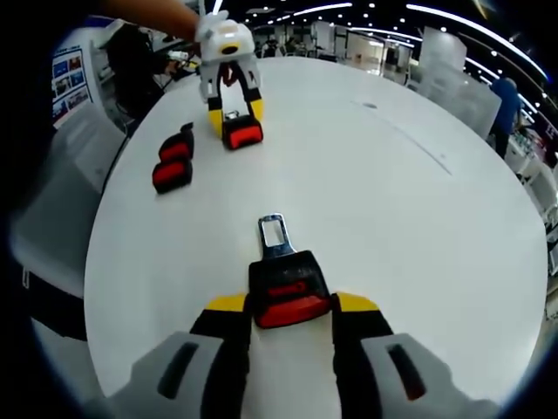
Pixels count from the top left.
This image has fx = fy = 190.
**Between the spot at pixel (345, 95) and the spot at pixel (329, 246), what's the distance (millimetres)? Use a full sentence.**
The estimated distance from the spot at pixel (329, 246) to the spot at pixel (345, 95) is 443 mm.

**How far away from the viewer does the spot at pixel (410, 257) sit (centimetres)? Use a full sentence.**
The distance from the camera to the spot at pixel (410, 257) is 14 cm.

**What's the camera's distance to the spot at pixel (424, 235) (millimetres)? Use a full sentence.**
The spot at pixel (424, 235) lies at roughly 151 mm from the camera.

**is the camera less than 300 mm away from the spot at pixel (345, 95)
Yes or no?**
No

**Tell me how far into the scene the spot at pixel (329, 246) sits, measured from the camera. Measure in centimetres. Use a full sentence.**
The distance from the camera to the spot at pixel (329, 246) is 15 cm.

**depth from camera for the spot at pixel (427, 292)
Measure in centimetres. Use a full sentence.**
The spot at pixel (427, 292) has a depth from the camera of 12 cm.

